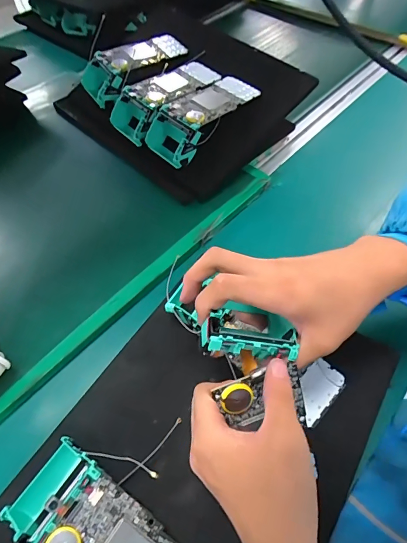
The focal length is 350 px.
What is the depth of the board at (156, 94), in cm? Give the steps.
Opposite edges: (118, 131), (198, 62)
Real size ~ 15.8 cm
Apparent size = sqrt((198 - 118)**2 + (131 - 62)**2) = 106 px
Distance = focal length * real size / apparent size = 350 * 15.8 / 106 = 52.2 cm
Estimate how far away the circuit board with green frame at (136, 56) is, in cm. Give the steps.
Opposite edges: (85, 91), (170, 35)
Real size ~ 16.4 cm
Apparent size = sqrt((170 - 85)**2 + (91 - 35)**2) = 102 px
Distance = focal length * real size / apparent size = 350 * 16.4 / 102 = 56.3 cm
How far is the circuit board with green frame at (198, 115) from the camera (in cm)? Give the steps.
Opposite edges: (156, 153), (235, 78)
Real size ~ 16.0 cm
Apparent size = sqrt((235 - 156)**2 + (153 - 78)**2) = 109 px
Distance = focal length * real size / apparent size = 350 * 16.0 / 109 = 51.4 cm
